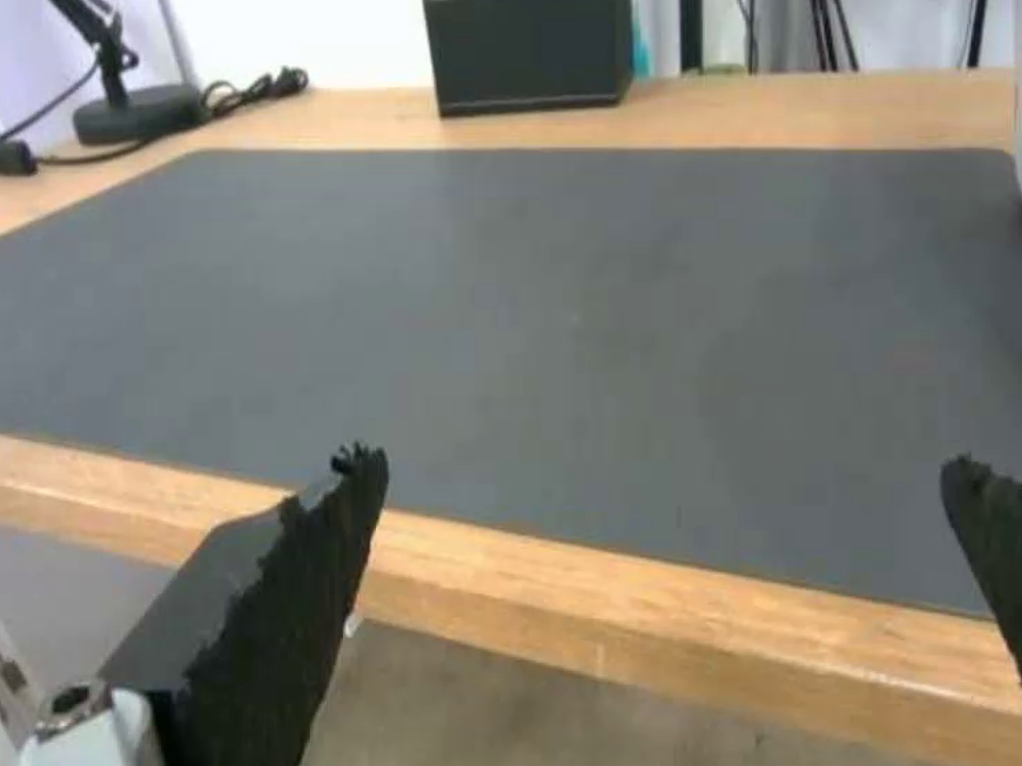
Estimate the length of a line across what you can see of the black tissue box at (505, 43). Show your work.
True span ≈ 21.1 cm
Opposite edges: (431, 49), (631, 34)
Span in pixels = √((631 - 431)² + (49 - 34)²) = 201 px
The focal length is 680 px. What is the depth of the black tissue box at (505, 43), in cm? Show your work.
Depth = focal length × true span / span in pixels = 680 × 21.1 / 201 = 71.4 cm
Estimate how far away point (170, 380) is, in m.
0.398
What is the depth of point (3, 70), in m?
1.054
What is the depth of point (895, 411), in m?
0.319
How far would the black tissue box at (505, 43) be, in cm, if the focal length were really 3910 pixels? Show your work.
Depth = focal length × true span / span in pixels = 3910 × 21.1 / 201 = 410.5 cm
